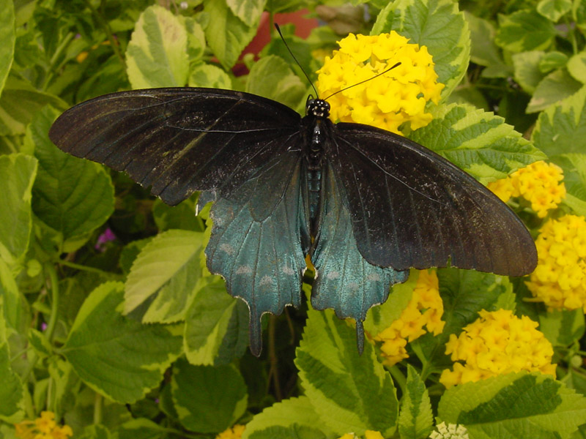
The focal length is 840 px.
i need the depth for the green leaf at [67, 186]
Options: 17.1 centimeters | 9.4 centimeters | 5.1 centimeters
17.1 centimeters
